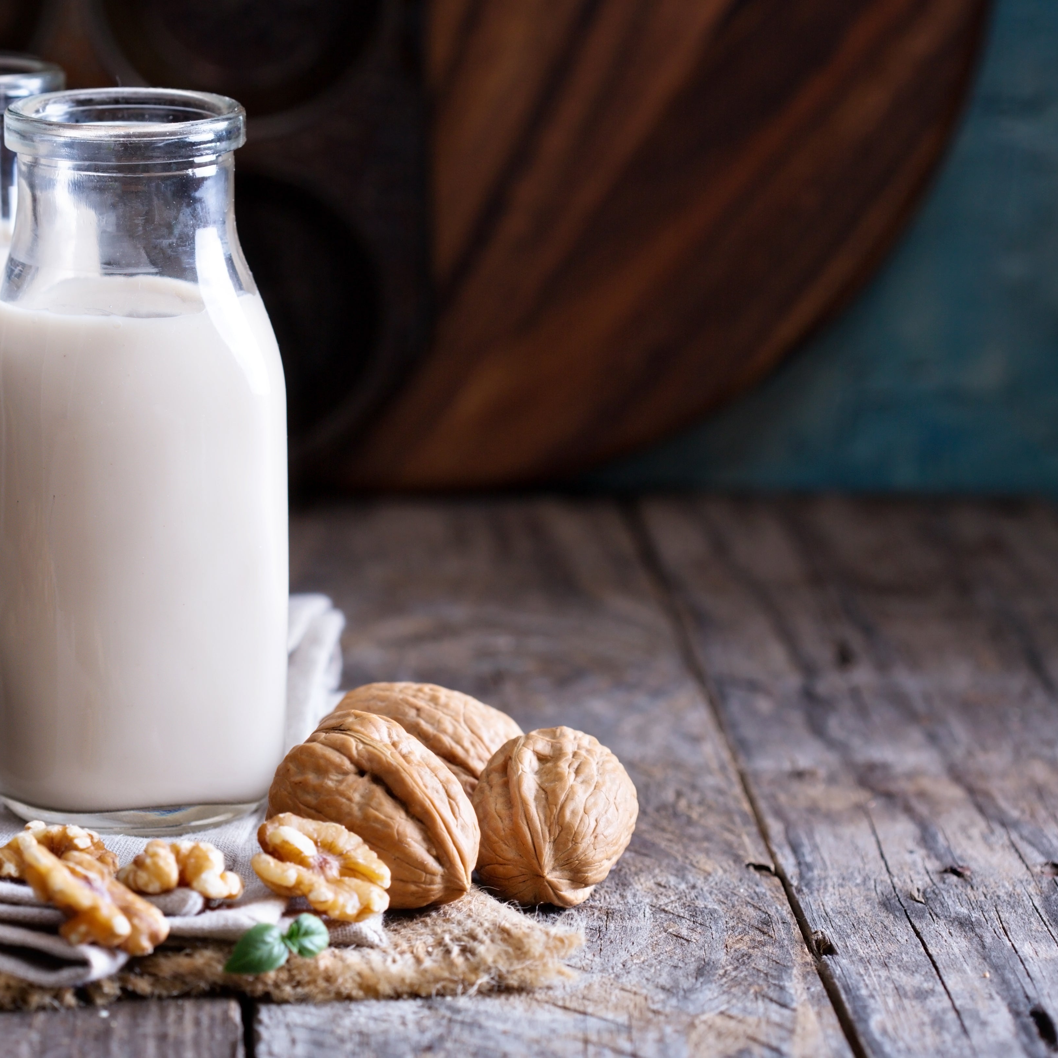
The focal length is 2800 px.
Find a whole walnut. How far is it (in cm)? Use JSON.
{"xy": [386, 802], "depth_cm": 61.7}
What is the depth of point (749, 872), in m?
0.658
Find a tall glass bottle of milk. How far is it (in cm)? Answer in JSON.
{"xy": [128, 479], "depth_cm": 62.1}
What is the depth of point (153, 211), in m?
0.621
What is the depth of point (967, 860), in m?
0.668
